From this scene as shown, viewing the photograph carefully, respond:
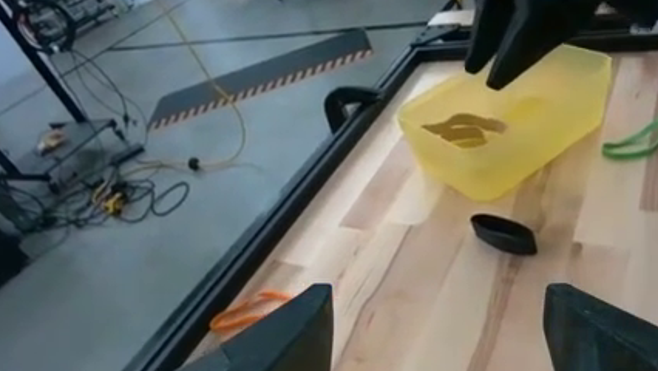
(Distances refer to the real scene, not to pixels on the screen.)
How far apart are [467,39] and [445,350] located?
0.50 m

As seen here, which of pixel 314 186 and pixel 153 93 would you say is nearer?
pixel 314 186

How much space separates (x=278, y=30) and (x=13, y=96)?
2099 millimetres

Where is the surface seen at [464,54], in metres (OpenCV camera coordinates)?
(0.188, -0.180, 0.684)

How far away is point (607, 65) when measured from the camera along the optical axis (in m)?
0.44

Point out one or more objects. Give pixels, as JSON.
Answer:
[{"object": "black band", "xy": [504, 232]}, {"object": "tan band", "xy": [465, 130]}, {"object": "pale yellow basket", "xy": [507, 127]}]

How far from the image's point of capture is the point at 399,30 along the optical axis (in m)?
3.35

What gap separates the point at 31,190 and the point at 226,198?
1.44m

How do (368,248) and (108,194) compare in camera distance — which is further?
(108,194)

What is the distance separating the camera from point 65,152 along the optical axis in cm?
320.7

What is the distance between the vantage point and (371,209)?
502 millimetres

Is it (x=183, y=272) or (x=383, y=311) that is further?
(x=183, y=272)

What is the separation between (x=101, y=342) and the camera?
1.89m

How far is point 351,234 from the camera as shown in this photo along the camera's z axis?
0.48 m

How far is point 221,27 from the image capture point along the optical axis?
15.521 feet

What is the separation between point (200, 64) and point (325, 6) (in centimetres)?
112.2

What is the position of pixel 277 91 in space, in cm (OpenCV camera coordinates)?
(-30.3, -56.8, 317.3)

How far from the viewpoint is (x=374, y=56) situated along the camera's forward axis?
3136 mm
